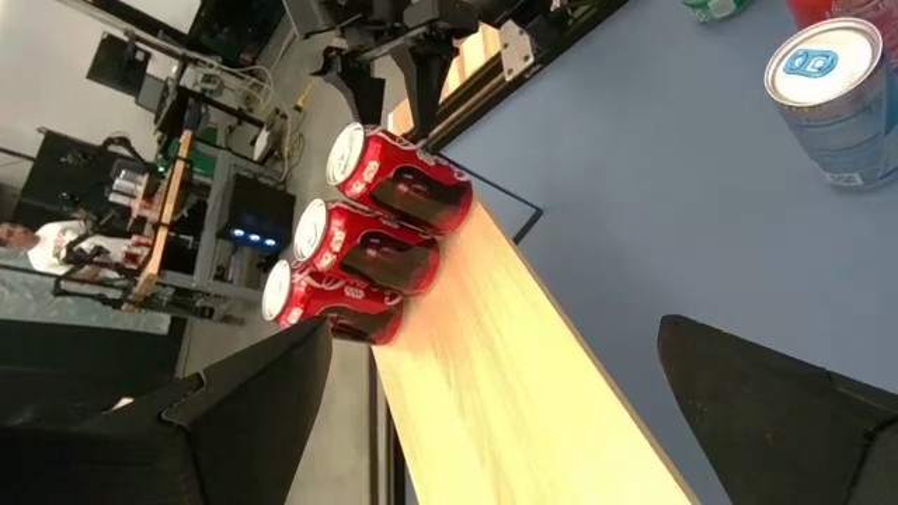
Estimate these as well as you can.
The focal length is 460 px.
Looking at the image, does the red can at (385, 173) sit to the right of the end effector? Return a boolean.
false
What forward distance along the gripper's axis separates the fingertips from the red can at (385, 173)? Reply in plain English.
264 millimetres from the fingertips.
